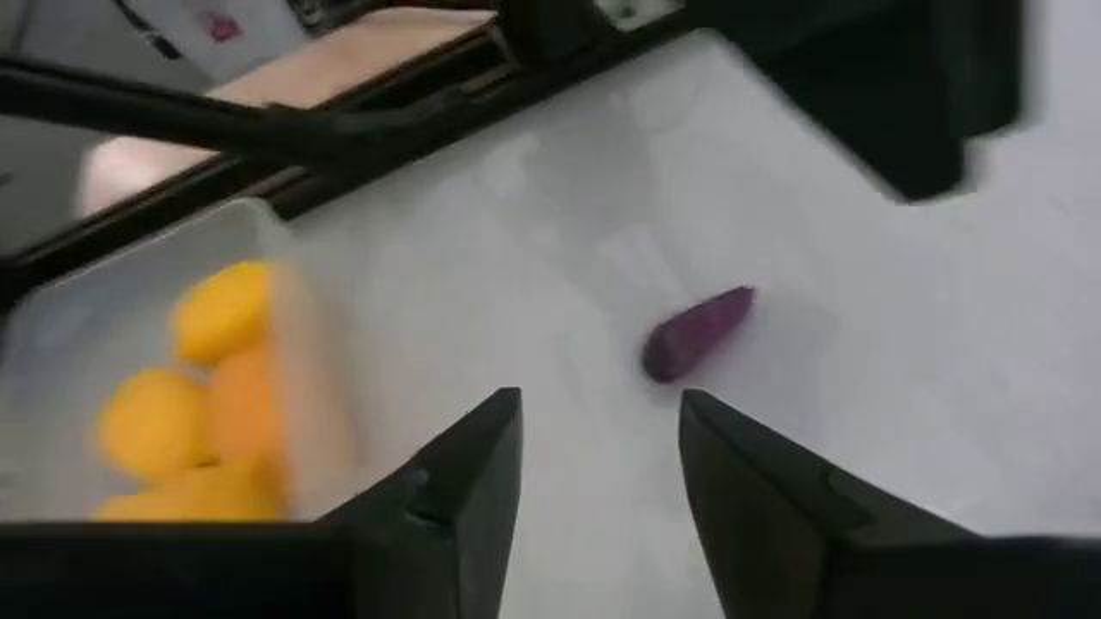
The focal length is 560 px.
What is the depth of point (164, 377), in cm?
22.1
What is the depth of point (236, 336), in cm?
22.1
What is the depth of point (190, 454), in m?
0.20
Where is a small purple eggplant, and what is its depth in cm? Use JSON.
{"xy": [682, 341], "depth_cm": 21.9}
